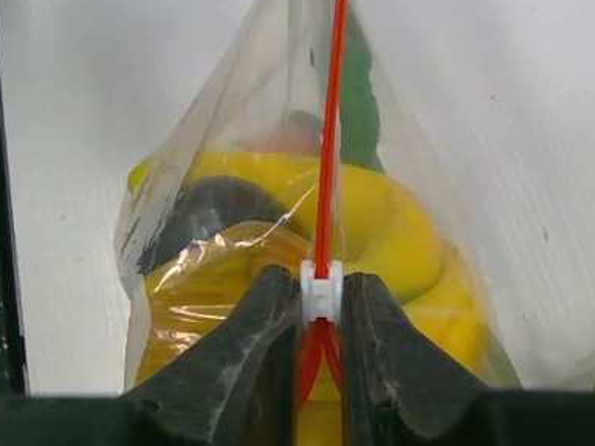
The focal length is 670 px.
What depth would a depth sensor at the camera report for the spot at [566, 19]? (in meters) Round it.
0.41 m
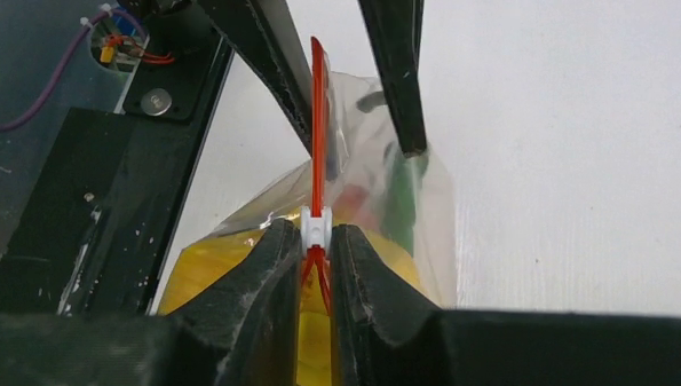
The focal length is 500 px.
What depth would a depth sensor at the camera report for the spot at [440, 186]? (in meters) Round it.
0.44 m
